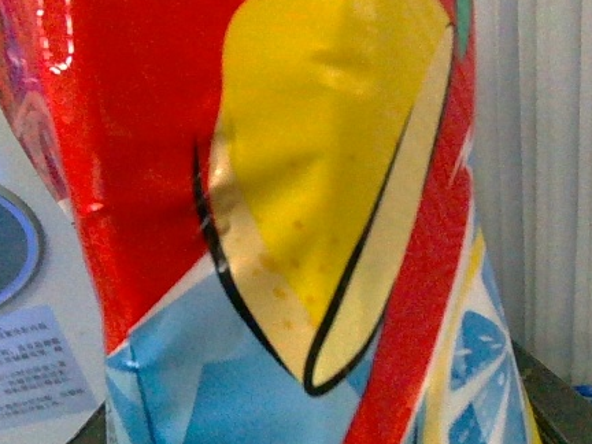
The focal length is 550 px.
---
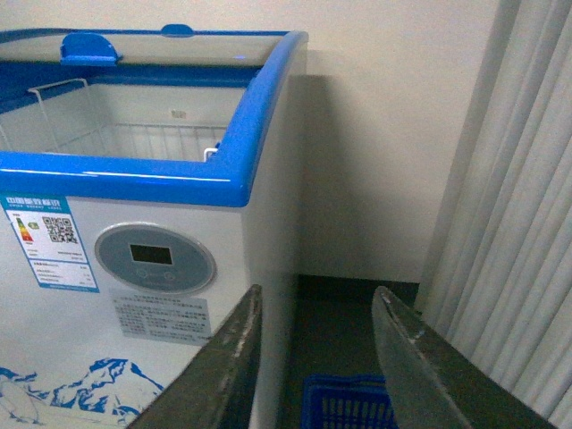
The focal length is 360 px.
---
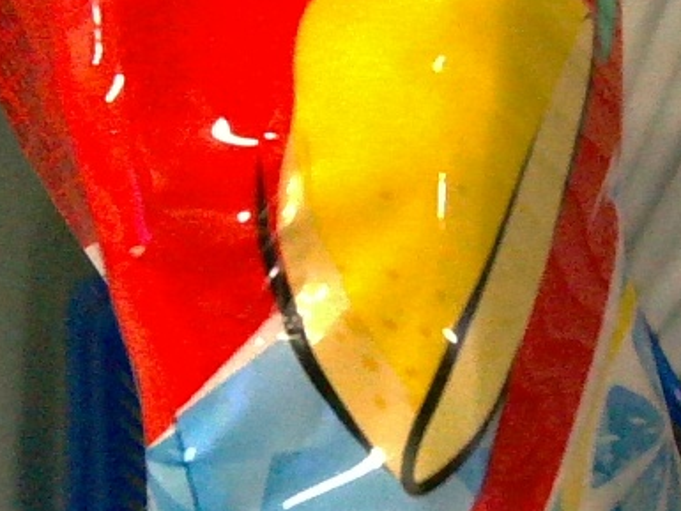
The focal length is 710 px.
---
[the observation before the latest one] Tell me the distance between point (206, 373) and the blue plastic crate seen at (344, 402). 0.693 m or so.
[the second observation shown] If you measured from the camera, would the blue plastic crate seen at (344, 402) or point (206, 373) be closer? It looks like point (206, 373) is nearer.
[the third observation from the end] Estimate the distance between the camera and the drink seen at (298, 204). The camera is 0.061 m from the drink seen at (298, 204).
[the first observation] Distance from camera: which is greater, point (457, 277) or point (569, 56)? Point (569, 56) is deeper.
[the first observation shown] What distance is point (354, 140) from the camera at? Point (354, 140) sits about 0.061 m away.
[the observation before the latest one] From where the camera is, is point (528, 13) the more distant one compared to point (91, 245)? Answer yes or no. yes
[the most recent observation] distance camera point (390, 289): I'd estimate 0.060 m.
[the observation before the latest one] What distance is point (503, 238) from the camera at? Roughly 0.585 m.
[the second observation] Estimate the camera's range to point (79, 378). Somewhere near 0.424 m.
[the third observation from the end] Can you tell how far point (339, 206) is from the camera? Maybe 0.061 m.
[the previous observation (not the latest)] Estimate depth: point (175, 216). About 0.280 m.
